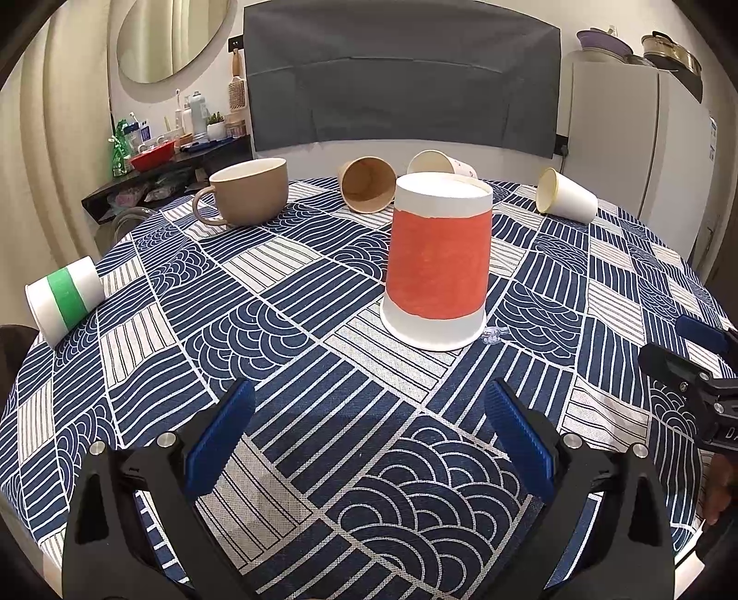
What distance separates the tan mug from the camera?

278 millimetres

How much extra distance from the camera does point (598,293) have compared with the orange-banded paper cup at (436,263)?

72 millimetres

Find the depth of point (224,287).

222 millimetres

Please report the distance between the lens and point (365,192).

350 millimetres

